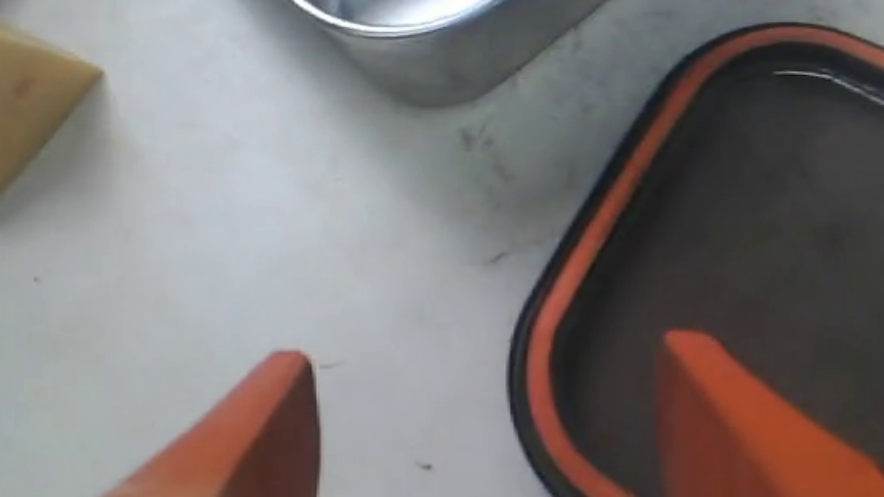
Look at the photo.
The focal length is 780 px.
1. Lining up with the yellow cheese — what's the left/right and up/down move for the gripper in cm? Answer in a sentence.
Relative to where the gripper currently aims, the yellow cheese lies 13.7 cm to the left and 2.0 cm up.
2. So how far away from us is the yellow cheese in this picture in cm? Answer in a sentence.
The distance between the camera and the yellow cheese comes out to 24.0 cm.
